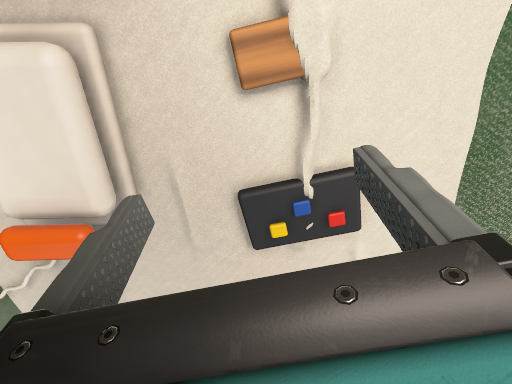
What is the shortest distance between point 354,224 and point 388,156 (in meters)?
0.140

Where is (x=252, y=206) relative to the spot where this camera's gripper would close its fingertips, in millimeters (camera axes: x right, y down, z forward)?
(-2, 29, 372)

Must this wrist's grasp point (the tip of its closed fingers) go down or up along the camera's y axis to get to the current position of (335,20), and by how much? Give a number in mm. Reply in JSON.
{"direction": "up", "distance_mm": 230}

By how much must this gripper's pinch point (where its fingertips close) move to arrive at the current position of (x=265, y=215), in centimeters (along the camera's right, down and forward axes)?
(2.2, 4.6, 38.3)

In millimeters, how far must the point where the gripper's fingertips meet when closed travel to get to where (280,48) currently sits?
312

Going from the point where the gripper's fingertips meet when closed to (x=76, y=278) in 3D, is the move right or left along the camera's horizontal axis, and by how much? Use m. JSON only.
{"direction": "left", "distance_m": 0.059}

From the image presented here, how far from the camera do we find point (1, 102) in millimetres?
364

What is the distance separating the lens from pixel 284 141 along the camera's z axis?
48.9 cm

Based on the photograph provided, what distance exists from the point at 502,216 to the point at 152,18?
730 mm

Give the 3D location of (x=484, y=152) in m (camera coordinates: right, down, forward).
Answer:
(0.405, -0.070, 0.512)

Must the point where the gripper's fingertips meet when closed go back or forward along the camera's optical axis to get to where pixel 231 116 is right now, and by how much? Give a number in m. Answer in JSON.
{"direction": "forward", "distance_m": 0.313}

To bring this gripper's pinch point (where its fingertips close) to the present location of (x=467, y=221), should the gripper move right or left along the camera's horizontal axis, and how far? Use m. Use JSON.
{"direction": "right", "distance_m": 0.066}

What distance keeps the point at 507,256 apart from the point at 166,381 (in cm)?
8.1

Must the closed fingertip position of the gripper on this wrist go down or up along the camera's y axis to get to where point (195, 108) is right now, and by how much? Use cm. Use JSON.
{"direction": "up", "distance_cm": 13.0}

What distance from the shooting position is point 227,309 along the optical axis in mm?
60

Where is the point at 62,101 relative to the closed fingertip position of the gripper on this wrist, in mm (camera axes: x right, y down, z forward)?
(-243, -113, 216)

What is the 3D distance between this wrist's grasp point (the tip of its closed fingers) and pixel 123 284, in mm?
73

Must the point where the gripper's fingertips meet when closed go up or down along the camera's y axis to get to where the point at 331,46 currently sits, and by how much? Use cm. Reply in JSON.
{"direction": "up", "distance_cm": 20.3}

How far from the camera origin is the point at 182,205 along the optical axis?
54.3cm

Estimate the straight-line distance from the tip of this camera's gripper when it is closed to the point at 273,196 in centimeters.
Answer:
36.4
